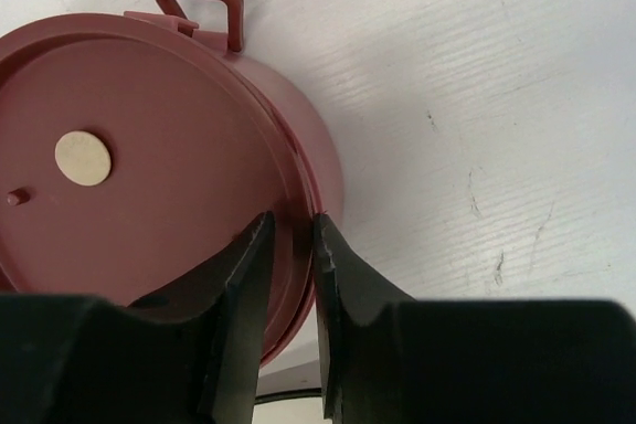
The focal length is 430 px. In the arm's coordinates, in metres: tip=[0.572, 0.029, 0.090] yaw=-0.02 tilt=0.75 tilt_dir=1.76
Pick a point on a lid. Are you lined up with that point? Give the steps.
Lid: pixel (124, 152)
Spot straight below the gripper: (293, 224)
Error right in the picture ≈ -0.061 m
Error up in the picture ≈ 0.024 m
Picture right, in the arm's axes = (cos(yaw), sin(yaw)) = (cos(-0.02), sin(-0.02)) = (1.000, -0.020)
Picture up, in the arm's axes = (-sin(yaw), cos(yaw)) = (0.020, 1.000)
Move = error right · picture right + error up · picture up = -0.061 · (1.000, -0.020) + 0.024 · (0.020, 1.000) = (-0.061, 0.025) m
Goal = tip + move = (0.572, 0.029) + (-0.061, 0.025) = (0.511, 0.054) m
Length of the move = √((-0.061)² + 0.025²) = 0.066 m
Lined up (within 0.02 m)? 0.066 ≥ 0.02, so no
